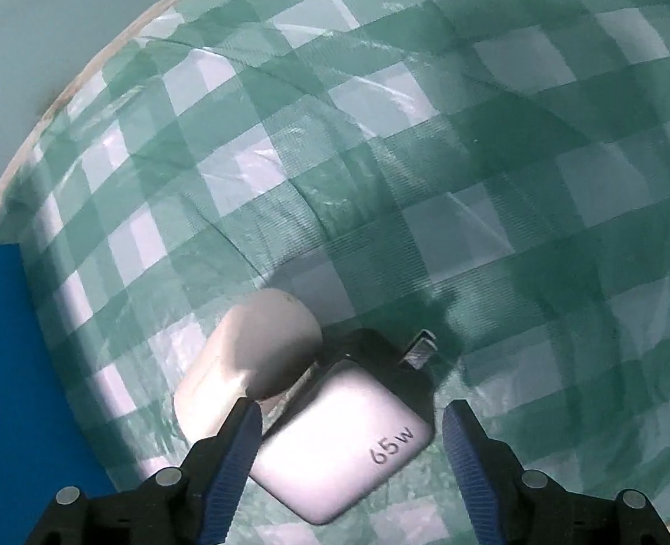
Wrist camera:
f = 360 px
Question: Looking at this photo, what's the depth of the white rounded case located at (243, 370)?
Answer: I'd estimate 4.6 in.

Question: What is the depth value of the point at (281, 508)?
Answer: Somewhere near 6.5 in.

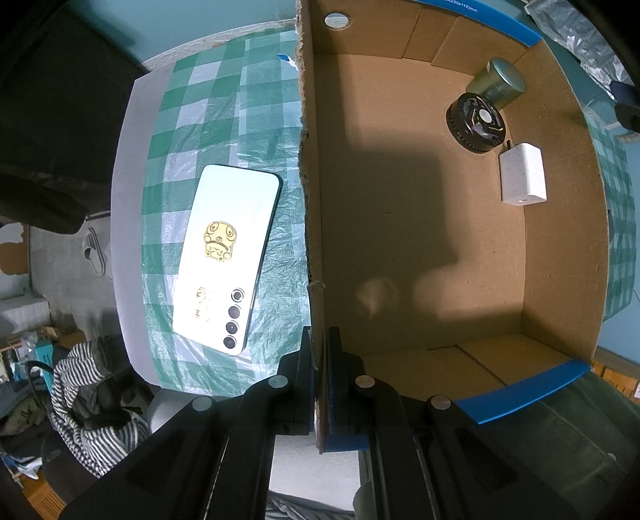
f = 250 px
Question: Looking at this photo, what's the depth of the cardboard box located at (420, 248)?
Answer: I'd estimate 7.4 in.

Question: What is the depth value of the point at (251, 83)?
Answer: Somewhere near 7.0 in.

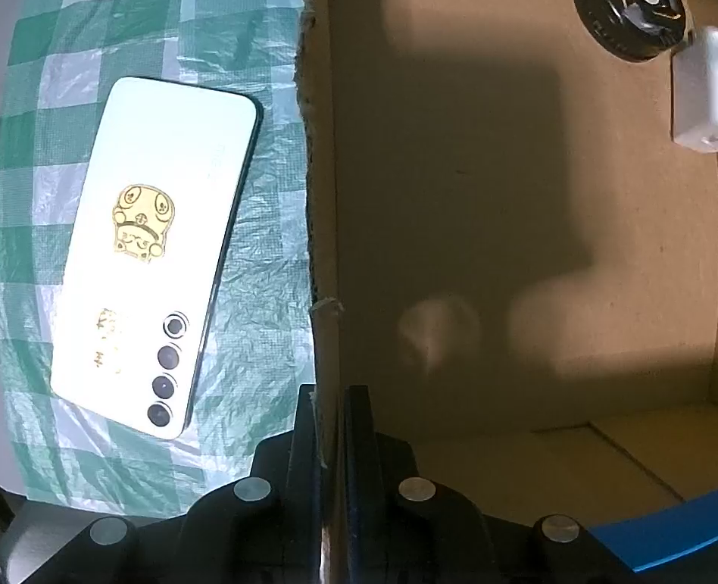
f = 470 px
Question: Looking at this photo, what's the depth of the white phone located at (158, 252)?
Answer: I'd estimate 7.3 in.

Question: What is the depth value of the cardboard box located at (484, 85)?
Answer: Somewhere near 7.3 in.

